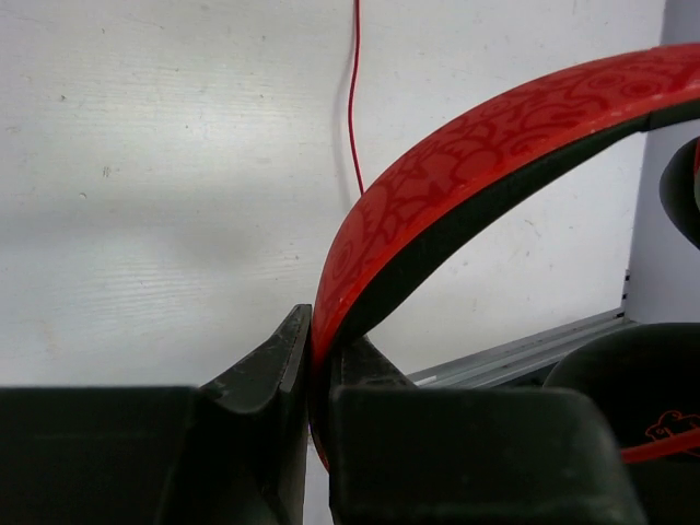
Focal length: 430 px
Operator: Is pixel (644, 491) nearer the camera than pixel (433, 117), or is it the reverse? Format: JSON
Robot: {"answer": "pixel (644, 491)"}
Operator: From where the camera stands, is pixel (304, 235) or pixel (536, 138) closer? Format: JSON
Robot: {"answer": "pixel (536, 138)"}
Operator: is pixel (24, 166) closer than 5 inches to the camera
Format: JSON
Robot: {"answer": false}
